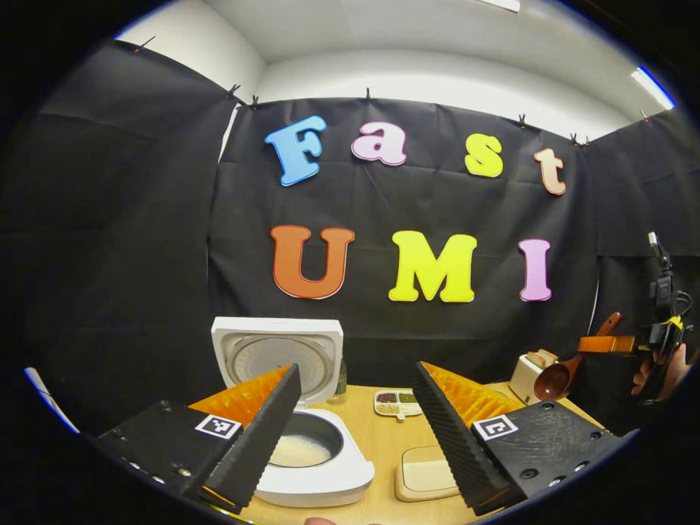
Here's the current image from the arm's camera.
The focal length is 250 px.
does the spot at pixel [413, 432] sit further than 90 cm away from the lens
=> No
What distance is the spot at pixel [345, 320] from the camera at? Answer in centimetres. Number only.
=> 87.3
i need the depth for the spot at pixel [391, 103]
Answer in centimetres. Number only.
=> 83.0
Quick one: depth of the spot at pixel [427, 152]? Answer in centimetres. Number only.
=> 84.4
